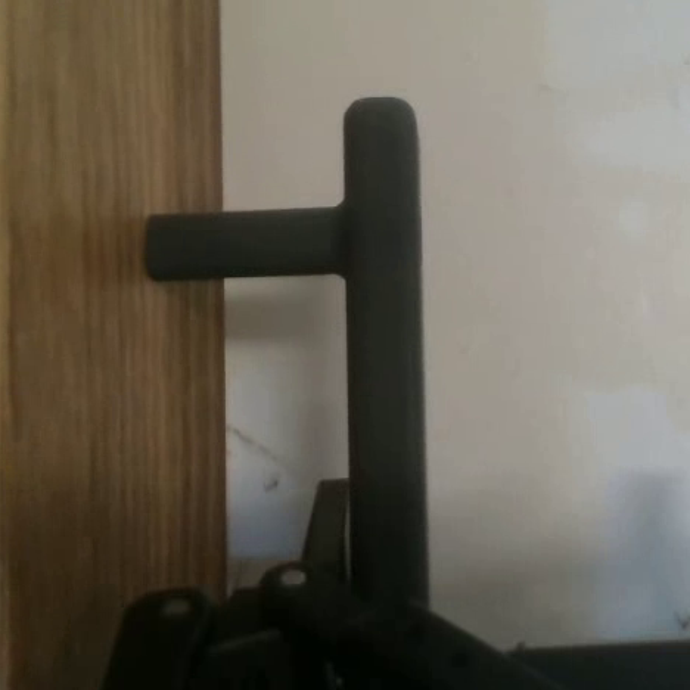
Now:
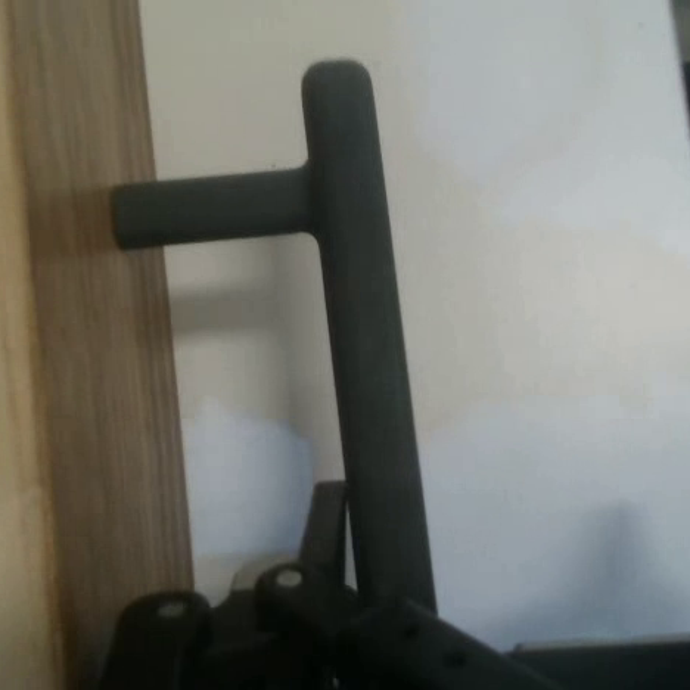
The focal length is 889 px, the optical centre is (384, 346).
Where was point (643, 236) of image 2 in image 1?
out of view
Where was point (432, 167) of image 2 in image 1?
out of view
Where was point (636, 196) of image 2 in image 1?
out of view
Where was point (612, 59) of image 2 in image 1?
out of view
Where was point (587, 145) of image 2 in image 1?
out of view
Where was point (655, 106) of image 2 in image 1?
out of view
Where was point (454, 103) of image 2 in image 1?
out of view
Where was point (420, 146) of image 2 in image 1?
out of view
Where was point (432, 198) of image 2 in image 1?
out of view
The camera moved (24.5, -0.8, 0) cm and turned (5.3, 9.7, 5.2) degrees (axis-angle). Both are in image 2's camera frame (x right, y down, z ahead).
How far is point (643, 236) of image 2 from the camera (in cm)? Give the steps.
Same point in image 1: out of view, so can't triangulate
Depth ≈ 26.0 cm
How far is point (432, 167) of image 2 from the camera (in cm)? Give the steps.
Same point in image 1: out of view, so can't triangulate
Depth ≈ 26.0 cm
